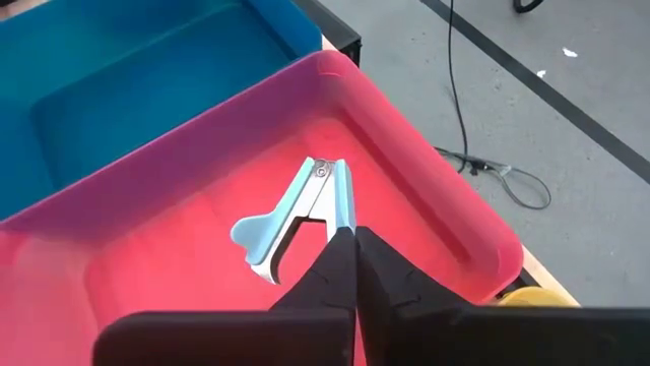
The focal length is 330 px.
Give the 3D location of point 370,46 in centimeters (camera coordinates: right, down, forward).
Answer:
(20.7, -59.7, 141.6)

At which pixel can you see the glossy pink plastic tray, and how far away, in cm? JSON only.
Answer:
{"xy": [446, 220], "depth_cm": 22.1}

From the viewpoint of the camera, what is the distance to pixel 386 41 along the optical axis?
142.3 centimetres

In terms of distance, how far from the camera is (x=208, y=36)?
13.13 inches

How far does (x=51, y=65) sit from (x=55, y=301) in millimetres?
223

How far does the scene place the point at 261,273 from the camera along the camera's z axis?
0.428 ft

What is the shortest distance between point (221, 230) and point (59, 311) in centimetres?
11.1

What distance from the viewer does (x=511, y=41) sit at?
137.4 cm

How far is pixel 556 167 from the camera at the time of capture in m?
1.139

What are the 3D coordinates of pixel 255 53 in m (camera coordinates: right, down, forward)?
(-0.065, -0.128, 0.319)

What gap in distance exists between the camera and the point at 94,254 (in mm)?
246

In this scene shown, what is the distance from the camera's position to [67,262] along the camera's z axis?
0.230 m

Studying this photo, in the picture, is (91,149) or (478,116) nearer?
(91,149)

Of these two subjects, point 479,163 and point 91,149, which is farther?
point 479,163

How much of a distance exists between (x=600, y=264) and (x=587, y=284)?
80 millimetres

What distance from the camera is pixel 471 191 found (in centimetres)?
18.0

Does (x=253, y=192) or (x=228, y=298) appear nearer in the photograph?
(x=228, y=298)

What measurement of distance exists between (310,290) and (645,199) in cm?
146.3
